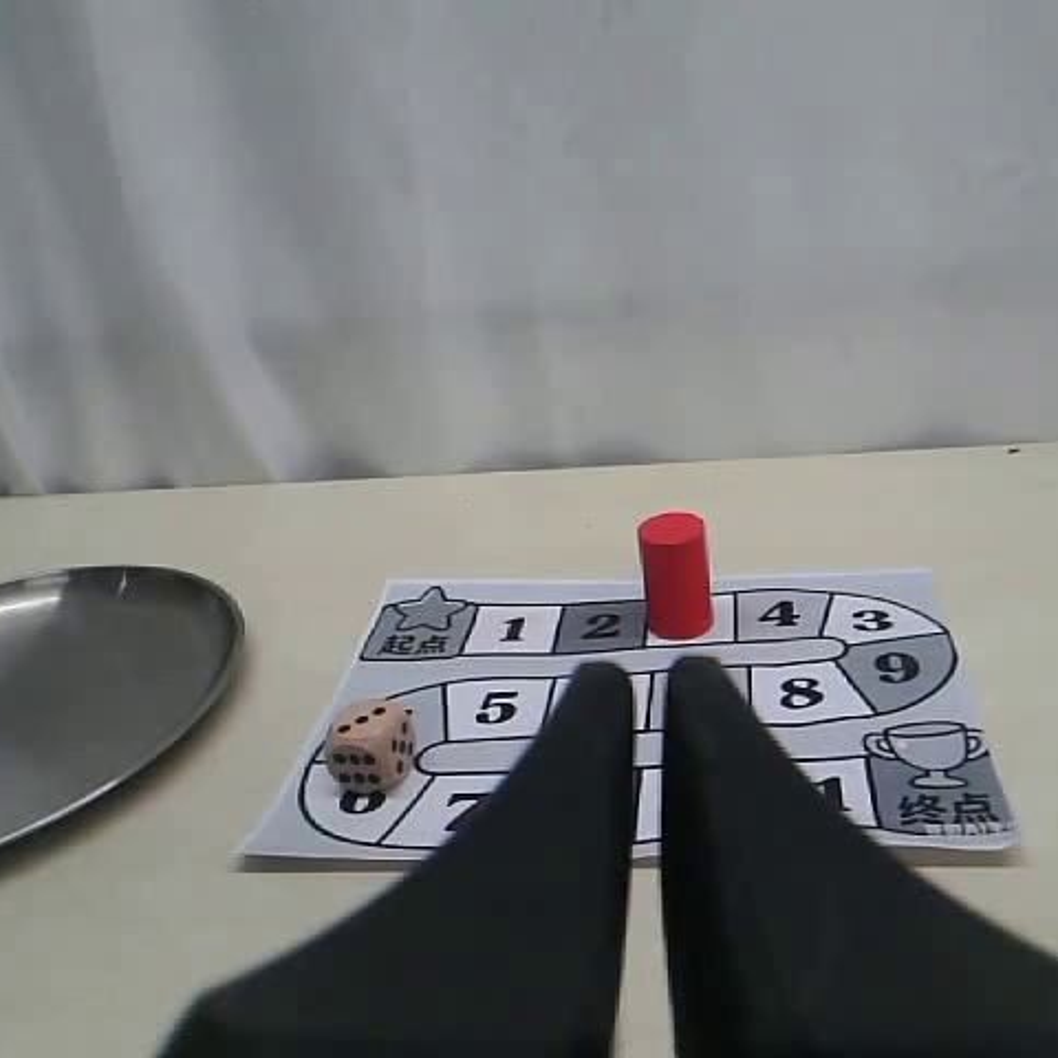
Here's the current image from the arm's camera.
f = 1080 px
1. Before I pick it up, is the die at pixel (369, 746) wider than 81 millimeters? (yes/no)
No
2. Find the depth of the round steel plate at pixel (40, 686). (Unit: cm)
About 56.8 centimeters
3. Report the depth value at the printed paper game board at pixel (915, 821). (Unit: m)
About 0.408 meters
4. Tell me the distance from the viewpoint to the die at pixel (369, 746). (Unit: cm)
About 44.8 centimeters
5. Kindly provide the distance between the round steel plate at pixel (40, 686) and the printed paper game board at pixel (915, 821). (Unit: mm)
About 440 millimeters
